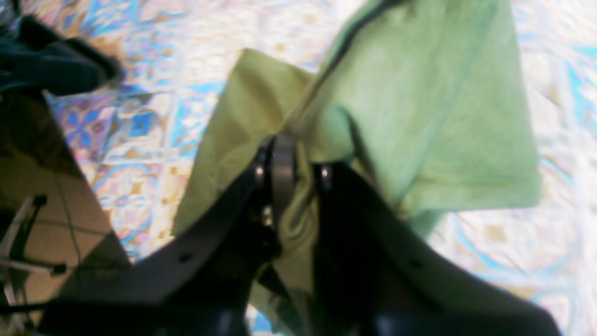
(1) Depth reading at point (93,25)? (in mm) Tell me briefly.
Solution: About 344 mm from the camera.
(2) Depth reading at point (112,208)? (in mm) Tell me briefly.
Solution: About 273 mm from the camera.
(3) Depth reading at point (152,37)? (in mm) Tell me briefly.
Solution: About 310 mm from the camera.
(4) Depth reading at point (104,19)? (in mm) Tell me briefly.
Solution: About 342 mm from the camera.
(5) Depth reading at point (262,93)? (in mm) Tell me briefly.
Solution: About 215 mm from the camera.
(6) Depth reading at point (236,43)? (in mm) Tell me briefly.
Solution: About 276 mm from the camera.
(7) Depth reading at point (286,46)? (in mm) Tell me briefly.
Solution: Point (286,46) sits about 259 mm away.
